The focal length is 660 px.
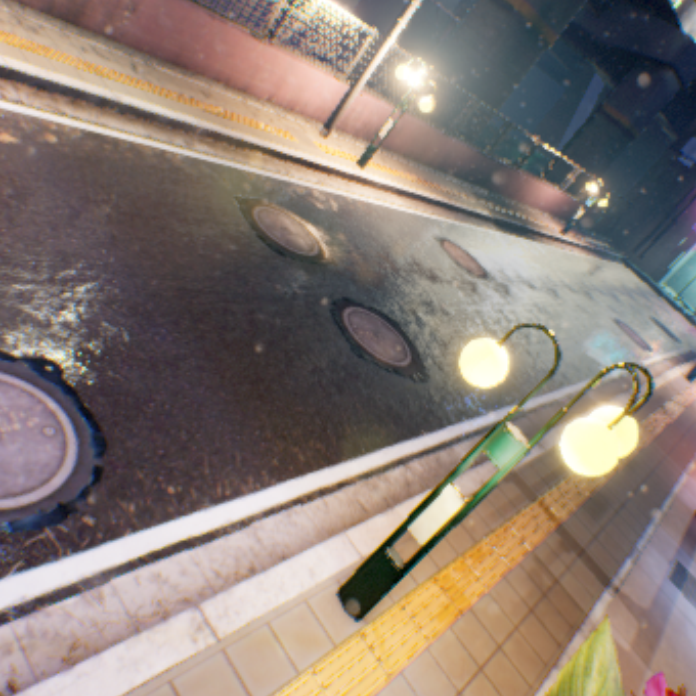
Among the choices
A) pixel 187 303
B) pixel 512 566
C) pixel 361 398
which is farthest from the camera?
pixel 361 398

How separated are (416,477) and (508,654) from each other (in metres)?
1.80

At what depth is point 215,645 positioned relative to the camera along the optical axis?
3.68m

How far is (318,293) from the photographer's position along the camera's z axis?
8156 mm

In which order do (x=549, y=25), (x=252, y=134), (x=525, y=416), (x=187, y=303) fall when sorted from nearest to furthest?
(x=187, y=303), (x=525, y=416), (x=252, y=134), (x=549, y=25)

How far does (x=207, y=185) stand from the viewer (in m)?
8.60

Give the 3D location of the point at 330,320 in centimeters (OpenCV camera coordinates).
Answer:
(-18, -36, 781)

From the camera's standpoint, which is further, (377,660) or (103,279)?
(103,279)

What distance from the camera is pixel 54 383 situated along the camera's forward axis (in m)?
4.63

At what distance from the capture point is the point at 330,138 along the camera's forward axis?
45.0ft

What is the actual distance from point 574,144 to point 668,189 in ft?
22.2

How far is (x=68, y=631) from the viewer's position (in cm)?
351

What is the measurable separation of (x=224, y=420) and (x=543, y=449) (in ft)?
14.7

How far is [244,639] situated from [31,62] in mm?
7007

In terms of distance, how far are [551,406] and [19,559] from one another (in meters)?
8.12

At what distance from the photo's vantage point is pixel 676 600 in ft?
23.8

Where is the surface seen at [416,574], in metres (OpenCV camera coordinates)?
(0.53, 1.67, 5.04)

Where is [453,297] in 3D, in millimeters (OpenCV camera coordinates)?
(1870, -912, 11280)

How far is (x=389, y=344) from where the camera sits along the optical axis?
829 centimetres

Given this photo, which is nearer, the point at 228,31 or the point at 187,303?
the point at 187,303

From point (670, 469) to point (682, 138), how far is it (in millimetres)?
29539

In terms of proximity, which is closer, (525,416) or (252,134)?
(525,416)

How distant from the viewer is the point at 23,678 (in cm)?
324
